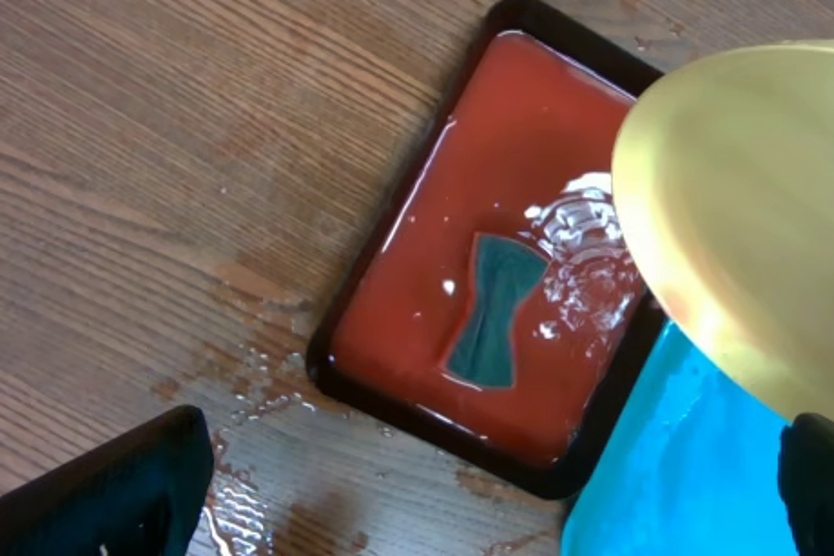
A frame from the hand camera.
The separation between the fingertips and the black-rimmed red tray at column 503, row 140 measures 0.31 m.
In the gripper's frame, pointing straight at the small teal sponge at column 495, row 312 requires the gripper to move down.
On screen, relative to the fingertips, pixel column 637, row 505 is lower.
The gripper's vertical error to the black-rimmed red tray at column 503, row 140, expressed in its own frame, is 0.05 m down.
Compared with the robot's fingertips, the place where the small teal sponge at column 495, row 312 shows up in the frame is higher.
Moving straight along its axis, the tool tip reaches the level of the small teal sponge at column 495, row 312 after 0.25 m.
